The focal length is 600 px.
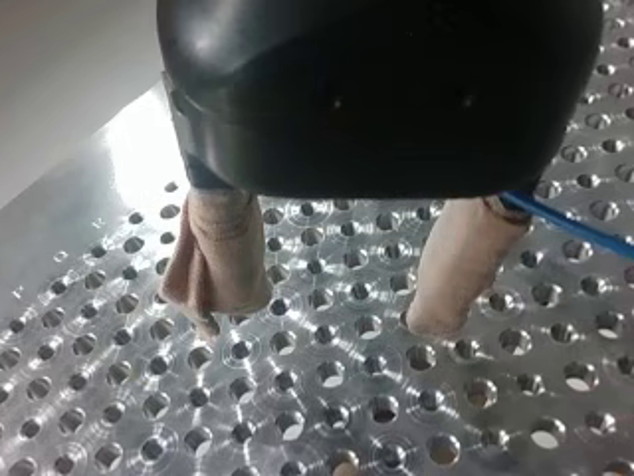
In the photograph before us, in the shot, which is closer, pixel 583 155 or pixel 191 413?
pixel 191 413

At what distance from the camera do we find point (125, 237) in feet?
0.786

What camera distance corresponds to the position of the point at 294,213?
232mm

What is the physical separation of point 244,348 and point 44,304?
0.274 ft

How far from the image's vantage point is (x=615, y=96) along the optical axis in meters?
0.244

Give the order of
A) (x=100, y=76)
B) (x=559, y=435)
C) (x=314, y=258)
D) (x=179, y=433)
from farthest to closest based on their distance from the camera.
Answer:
(x=100, y=76) > (x=314, y=258) > (x=179, y=433) > (x=559, y=435)

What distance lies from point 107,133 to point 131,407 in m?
0.145

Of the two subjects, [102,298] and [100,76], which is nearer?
[102,298]

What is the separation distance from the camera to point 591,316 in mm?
182

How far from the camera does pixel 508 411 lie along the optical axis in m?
0.168

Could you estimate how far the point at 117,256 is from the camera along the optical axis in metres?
0.234

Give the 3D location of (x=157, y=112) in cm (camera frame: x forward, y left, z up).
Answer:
(28.8, 7.6, 6.0)

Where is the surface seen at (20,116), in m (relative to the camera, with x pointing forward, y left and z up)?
(1.511, 0.738, 0.303)

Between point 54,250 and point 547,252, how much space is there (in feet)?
0.611

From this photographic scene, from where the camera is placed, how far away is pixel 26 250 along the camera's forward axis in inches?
9.64

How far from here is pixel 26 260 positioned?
241 millimetres

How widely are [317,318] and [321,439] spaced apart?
41 mm

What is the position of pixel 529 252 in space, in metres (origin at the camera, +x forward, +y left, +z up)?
(0.201, -0.071, -0.005)

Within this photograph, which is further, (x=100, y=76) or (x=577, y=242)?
(x=100, y=76)

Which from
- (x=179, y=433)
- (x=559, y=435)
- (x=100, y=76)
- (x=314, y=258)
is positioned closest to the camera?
(x=559, y=435)

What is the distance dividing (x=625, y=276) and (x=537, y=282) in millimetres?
26

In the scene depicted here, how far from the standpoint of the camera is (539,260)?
19.8cm

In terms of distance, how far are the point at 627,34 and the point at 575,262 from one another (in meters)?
0.126
